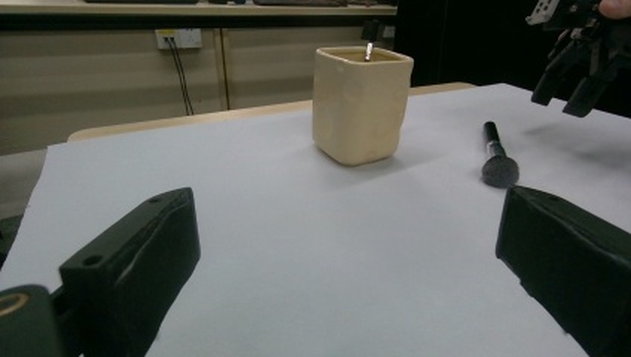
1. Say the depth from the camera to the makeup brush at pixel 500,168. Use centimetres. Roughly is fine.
~32 centimetres
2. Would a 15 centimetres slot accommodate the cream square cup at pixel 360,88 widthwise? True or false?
true
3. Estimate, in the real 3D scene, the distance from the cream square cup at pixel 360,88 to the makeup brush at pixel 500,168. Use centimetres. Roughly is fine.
~16 centimetres
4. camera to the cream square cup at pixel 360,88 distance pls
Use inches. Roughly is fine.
~12 inches
